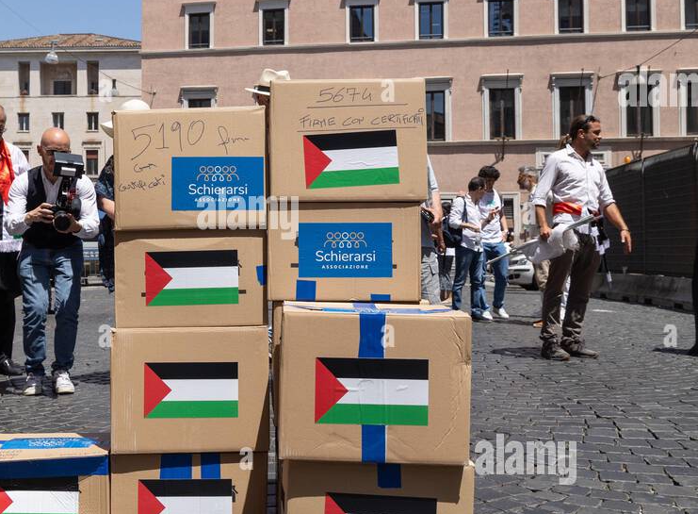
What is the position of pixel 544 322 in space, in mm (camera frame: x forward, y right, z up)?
(7556, 1868, -631)

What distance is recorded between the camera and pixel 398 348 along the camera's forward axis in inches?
91.0

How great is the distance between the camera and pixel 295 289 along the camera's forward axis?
9.01 feet

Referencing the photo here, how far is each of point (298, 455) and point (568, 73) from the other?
1471 inches

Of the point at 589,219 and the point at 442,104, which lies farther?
the point at 442,104

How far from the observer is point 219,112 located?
2793 mm

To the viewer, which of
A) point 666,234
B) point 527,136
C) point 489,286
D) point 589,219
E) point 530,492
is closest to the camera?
point 530,492

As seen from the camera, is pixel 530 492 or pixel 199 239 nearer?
pixel 199 239

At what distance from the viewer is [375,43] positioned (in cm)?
3763

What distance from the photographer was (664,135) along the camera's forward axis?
36628 millimetres

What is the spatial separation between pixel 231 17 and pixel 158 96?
219 inches

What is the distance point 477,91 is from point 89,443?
36.3 m

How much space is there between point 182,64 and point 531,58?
17375 millimetres

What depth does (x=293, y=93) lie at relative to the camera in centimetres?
280

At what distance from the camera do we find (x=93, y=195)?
5.59 meters

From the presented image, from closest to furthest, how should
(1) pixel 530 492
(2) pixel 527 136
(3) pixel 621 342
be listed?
1. (1) pixel 530 492
2. (3) pixel 621 342
3. (2) pixel 527 136

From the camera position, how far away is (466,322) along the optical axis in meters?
2.32

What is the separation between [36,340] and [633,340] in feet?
21.7

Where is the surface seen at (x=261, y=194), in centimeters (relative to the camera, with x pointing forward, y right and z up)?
(278, -33, 23)

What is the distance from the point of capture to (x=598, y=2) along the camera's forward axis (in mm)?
37279

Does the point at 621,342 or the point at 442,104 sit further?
the point at 442,104

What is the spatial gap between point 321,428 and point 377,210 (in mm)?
877

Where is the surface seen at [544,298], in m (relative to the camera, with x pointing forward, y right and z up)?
(7.56, 1.87, -0.40)
